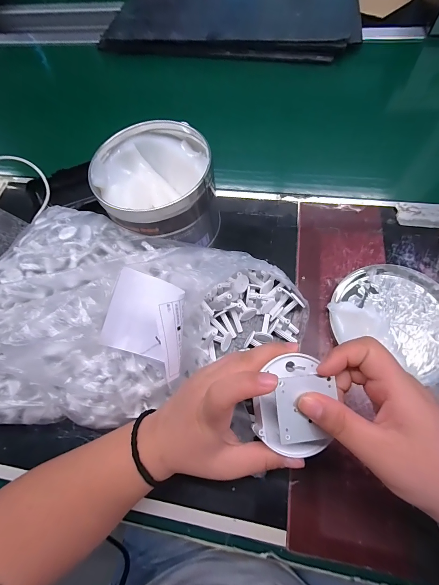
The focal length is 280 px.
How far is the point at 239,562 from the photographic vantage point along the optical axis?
0.34 metres

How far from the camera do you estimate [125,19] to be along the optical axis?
0.58 meters

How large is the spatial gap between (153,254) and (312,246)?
0.634 feet

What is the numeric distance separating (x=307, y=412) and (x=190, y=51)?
2.268 feet

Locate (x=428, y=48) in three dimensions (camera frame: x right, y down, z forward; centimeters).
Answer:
(39.9, -46.5, 52.7)

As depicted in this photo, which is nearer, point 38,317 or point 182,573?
point 38,317

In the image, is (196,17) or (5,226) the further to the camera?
(196,17)

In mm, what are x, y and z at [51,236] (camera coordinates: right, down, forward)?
(-183, -61, 302)

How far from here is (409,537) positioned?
0.22 meters

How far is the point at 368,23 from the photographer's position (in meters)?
0.53

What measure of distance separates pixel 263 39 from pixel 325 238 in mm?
444

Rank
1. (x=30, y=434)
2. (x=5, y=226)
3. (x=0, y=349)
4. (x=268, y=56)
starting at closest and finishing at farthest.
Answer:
(x=0, y=349) < (x=30, y=434) < (x=5, y=226) < (x=268, y=56)

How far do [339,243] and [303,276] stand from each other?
0.07 meters

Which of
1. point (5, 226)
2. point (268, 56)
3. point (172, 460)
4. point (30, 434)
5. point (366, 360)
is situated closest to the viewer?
point (366, 360)

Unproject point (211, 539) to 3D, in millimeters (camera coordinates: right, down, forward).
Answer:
(-7, 212, 237)

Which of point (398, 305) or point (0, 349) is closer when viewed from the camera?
point (0, 349)

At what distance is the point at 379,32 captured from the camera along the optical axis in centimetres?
52.0

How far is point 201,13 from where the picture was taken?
1.890 feet

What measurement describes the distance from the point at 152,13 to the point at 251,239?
58.9 cm

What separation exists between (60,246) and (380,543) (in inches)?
15.76

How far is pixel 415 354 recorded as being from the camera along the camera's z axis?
0.28 meters

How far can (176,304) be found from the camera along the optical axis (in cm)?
23.5

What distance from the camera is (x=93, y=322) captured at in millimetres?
249
